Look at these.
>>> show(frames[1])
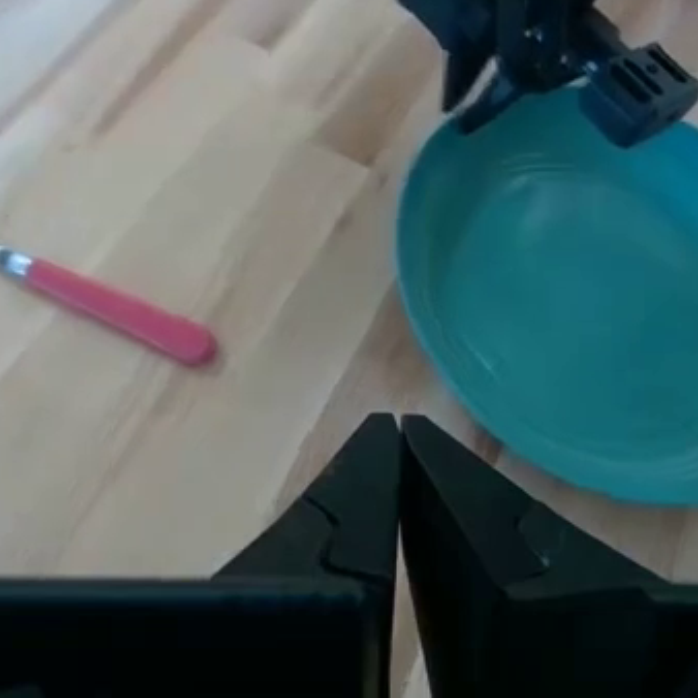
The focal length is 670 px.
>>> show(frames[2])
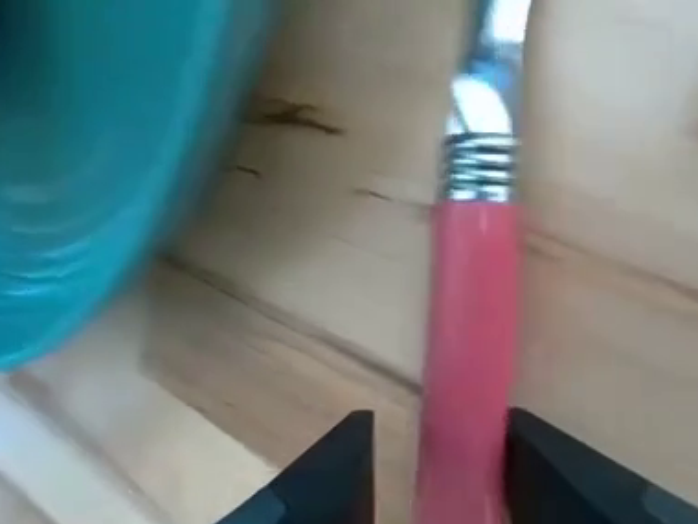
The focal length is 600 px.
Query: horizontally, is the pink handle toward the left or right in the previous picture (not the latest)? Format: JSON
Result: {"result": "left"}
